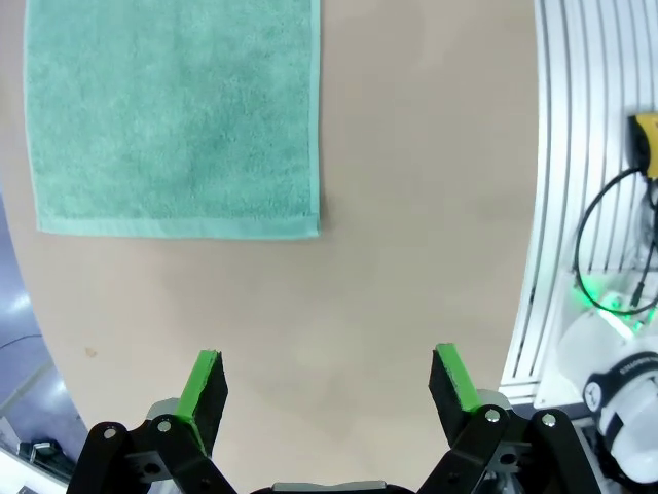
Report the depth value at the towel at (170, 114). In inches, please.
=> Approximately 11.4 inches
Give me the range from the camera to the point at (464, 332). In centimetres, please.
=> Approximately 33.2 centimetres
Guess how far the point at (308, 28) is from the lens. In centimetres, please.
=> Approximately 25.3 centimetres
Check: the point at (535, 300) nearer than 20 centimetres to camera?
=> No
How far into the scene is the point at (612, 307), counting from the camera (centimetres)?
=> Approximately 41.4 centimetres
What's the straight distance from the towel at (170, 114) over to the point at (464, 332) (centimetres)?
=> Approximately 33.3 centimetres
